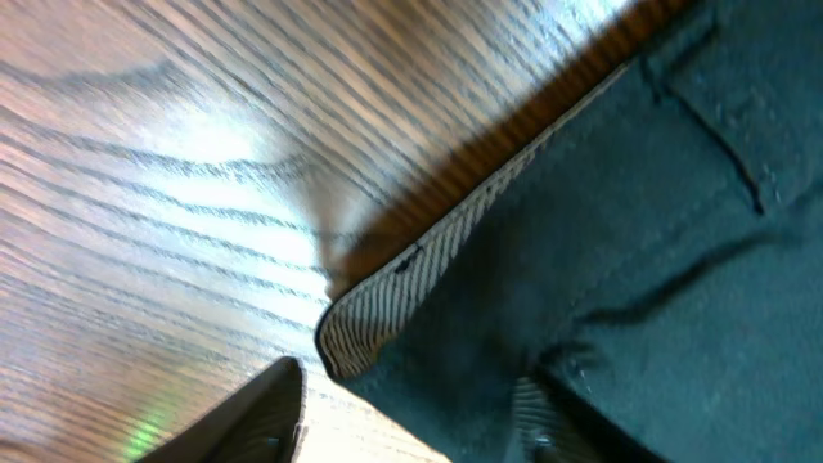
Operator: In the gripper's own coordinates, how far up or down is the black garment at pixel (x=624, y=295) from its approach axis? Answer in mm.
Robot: 18 millimetres up in the wrist view.
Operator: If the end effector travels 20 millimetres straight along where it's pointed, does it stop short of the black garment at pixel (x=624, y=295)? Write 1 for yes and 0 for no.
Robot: 0
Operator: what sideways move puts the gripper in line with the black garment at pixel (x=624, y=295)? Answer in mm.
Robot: Close to 48 millimetres to the right.
